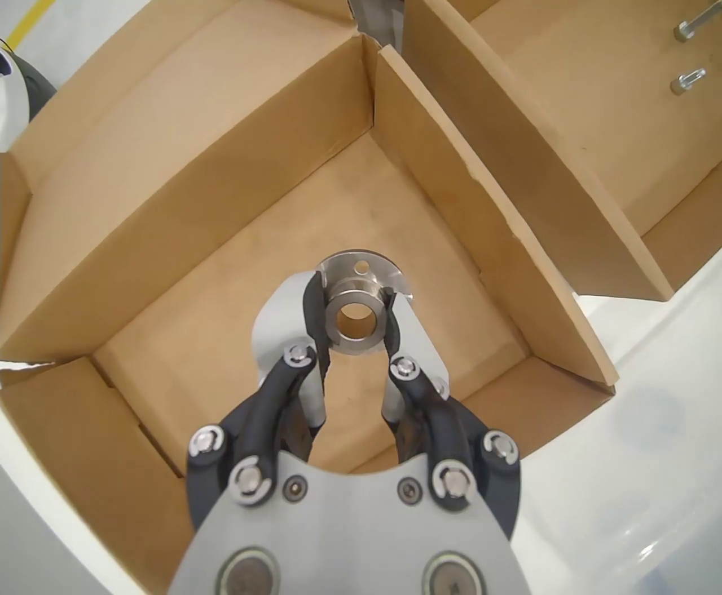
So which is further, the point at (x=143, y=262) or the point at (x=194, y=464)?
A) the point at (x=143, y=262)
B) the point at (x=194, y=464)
A)
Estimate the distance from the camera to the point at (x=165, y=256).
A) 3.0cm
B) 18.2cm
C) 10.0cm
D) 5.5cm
B)
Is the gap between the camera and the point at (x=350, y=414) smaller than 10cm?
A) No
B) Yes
A)
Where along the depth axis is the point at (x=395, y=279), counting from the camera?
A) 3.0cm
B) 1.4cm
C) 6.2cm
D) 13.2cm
D)
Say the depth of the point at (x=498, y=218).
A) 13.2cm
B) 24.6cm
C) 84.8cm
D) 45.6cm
A)
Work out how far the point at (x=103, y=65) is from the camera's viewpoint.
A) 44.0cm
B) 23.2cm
B)
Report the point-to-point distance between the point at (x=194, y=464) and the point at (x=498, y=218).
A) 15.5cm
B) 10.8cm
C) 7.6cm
A)
